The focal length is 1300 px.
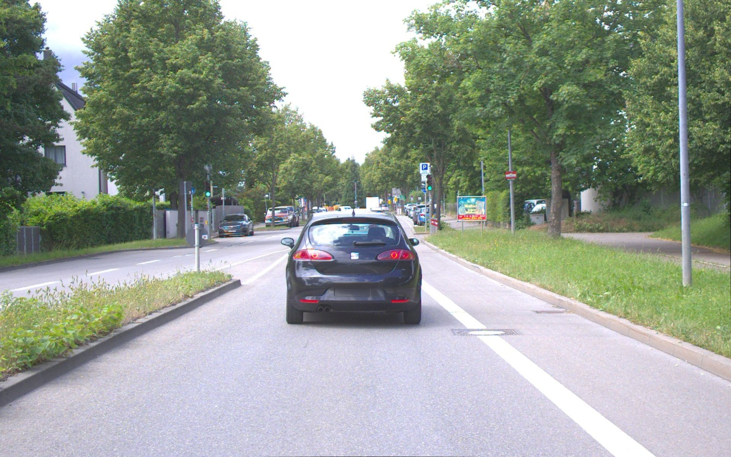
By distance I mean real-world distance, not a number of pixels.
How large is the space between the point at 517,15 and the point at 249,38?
20.5 m

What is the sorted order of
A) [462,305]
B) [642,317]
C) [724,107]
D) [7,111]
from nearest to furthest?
[642,317] < [462,305] < [724,107] < [7,111]

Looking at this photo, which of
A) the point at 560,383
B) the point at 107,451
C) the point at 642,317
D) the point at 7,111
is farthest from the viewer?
the point at 7,111

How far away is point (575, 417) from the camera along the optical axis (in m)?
9.57

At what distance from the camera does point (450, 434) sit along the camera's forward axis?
893cm

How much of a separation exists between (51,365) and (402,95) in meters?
64.4

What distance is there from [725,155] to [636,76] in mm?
5531

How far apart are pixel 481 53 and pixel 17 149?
17571 millimetres

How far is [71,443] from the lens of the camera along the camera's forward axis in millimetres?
8556

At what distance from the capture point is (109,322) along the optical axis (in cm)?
1340

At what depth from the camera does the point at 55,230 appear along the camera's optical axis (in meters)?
63.6

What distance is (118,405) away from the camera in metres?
10.0

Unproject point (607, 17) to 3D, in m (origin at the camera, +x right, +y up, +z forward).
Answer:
(7.99, 6.68, 42.59)

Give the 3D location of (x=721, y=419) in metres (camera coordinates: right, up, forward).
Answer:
(2.62, -1.42, 9.54)

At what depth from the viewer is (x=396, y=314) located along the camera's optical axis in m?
15.8

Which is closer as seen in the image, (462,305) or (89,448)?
(89,448)

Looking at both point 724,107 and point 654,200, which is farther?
point 654,200

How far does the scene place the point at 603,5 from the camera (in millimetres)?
42118

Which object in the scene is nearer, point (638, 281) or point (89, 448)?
point (89, 448)

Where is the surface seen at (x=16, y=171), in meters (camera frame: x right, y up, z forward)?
(-12.98, 1.96, 48.93)

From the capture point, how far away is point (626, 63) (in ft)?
136

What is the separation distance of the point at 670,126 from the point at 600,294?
19.6 m

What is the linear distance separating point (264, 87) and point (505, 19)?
58.4ft
